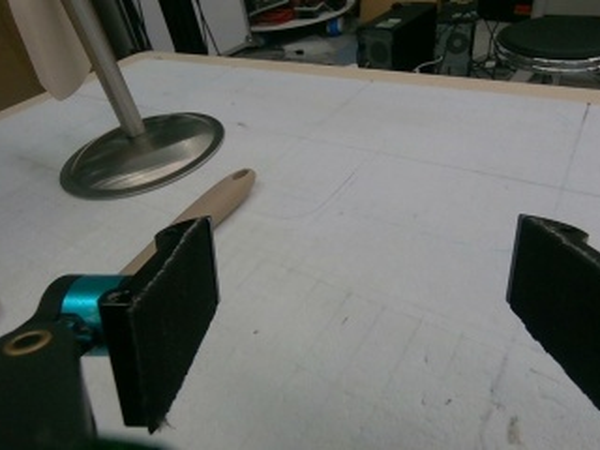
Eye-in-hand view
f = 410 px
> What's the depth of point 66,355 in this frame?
Approximately 5.7 cm.
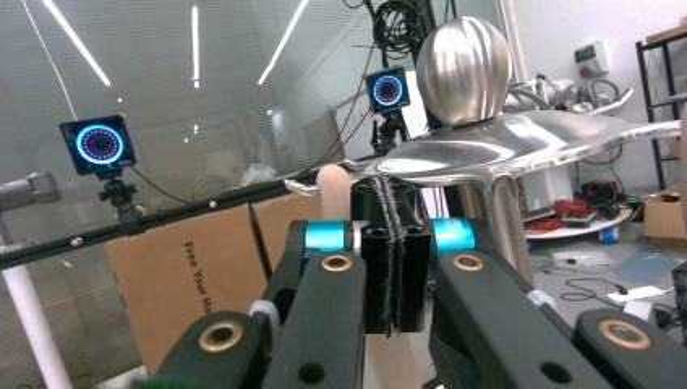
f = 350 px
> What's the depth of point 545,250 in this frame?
Approximately 250.6 cm.
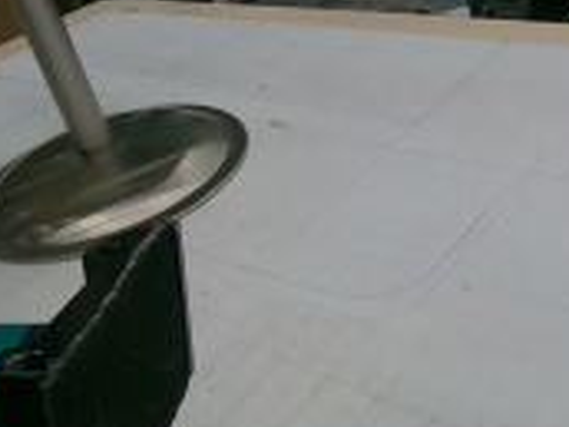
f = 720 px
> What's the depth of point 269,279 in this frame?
Approximately 28.1 cm.
